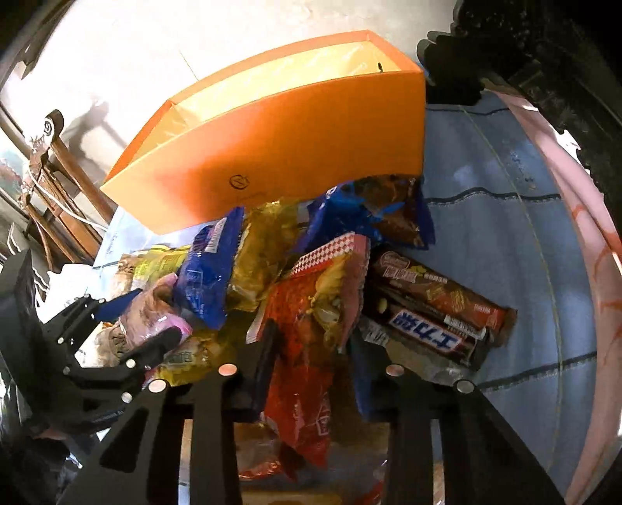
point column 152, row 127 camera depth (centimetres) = 22.4
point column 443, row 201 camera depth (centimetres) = 17.0
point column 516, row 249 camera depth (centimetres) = 13.3
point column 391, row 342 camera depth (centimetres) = 13.5
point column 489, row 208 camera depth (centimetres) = 15.3
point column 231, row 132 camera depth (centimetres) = 13.5
